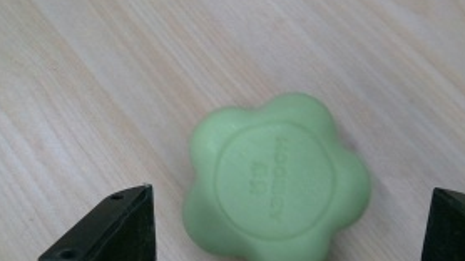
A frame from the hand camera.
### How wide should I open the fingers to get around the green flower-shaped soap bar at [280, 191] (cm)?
It's about 6.0 cm across.

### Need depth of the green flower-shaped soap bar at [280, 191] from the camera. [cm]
It's roughly 11.6 cm from the lens.

